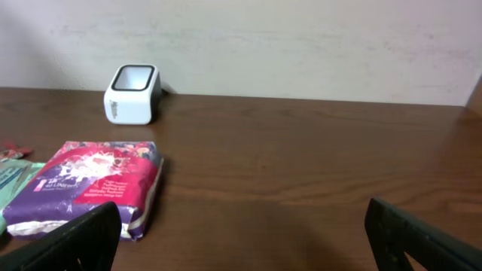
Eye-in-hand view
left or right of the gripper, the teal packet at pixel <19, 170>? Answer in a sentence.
To center on the teal packet at pixel <19, 170>, the arm must translate left.

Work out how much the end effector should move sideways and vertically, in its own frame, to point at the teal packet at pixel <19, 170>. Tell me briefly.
Move the gripper 27.9 cm left and 9.8 cm down.

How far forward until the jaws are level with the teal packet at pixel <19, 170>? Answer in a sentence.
Along the tool axis, the teal packet at pixel <19, 170> sits beyond the tool tip by 18.6 cm.

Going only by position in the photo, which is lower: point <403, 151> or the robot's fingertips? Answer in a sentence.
In the photo, the robot's fingertips appear lower than point <403, 151>.

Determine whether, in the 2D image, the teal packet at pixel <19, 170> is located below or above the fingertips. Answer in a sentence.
The teal packet at pixel <19, 170> appears above the fingertips in the 2D image.

